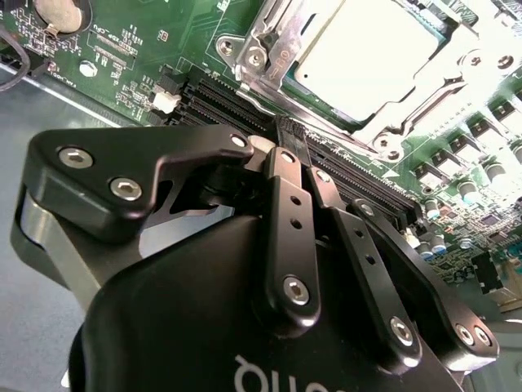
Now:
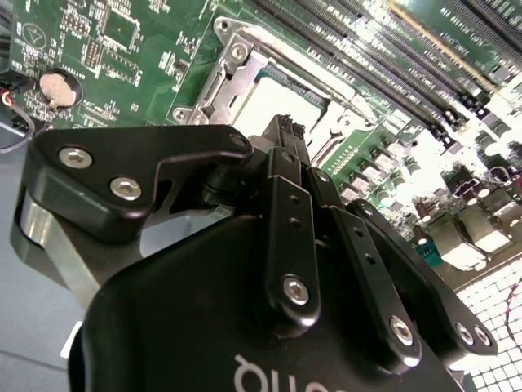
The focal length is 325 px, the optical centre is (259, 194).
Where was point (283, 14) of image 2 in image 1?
out of view
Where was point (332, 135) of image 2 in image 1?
[445, 82]
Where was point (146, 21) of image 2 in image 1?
out of view
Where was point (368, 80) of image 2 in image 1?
out of view
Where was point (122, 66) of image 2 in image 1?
out of view
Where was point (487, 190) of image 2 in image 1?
out of view
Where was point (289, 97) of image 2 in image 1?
[393, 20]
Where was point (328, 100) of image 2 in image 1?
[454, 24]
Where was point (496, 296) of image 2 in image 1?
out of view
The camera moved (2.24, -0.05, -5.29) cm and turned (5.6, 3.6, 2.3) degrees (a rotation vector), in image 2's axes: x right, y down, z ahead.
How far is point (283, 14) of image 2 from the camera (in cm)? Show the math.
In image 1: out of view, so can't triangulate
Estimated depth ≈ 15.4 cm
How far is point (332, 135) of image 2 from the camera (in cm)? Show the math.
In image 1: (445, 82)
Lens distortion: small
Without the rotation = (445, 82) rotated by (-5.6, -3.6, -2.3) degrees = (410, 113)
Shift in x = 410 - 332 = 78 px
Pixels from centre = 410 - 259 = 151 px
Depth = (focal length * move right - pixels from centre * move ahead) / shift = (325 * 2.24 - 151 * (-5.29)) / 78 = (728 - (-798.79)) / 78 = 1526.79 / 78 = 19.6 cm
